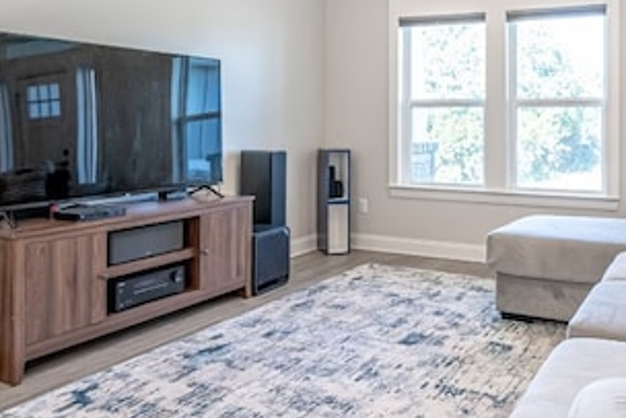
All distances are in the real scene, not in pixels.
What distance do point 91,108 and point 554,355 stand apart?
2620 mm

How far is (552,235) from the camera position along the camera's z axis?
11.0 ft

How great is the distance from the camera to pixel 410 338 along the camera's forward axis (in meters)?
3.27

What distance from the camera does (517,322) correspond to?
11.3ft

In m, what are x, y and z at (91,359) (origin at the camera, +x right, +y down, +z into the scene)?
(-1.02, 0.70, 3.30)

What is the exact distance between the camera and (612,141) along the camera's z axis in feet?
13.9

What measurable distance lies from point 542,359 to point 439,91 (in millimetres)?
2783

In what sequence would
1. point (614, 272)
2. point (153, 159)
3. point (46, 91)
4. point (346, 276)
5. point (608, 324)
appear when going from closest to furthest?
point (608, 324) → point (614, 272) → point (46, 91) → point (153, 159) → point (346, 276)

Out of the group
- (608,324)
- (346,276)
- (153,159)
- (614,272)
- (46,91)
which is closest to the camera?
(608,324)

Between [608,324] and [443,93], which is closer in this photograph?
[608,324]

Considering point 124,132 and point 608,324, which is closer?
point 608,324

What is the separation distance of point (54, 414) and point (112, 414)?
22 cm

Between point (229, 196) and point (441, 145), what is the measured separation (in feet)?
5.98

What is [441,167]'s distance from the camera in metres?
5.15

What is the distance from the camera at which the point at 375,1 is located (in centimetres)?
521

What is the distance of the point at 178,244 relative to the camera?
379 centimetres

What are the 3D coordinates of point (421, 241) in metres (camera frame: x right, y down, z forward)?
(0.94, 0.27, 5.23)

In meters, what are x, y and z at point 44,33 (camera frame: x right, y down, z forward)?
(-1.39, -0.95, 3.48)

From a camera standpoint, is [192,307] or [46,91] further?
[192,307]

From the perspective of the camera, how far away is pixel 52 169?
3.26 meters

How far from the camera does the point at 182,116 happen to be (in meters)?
3.94

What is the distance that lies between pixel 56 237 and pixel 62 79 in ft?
2.55

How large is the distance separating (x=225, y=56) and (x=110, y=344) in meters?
2.12
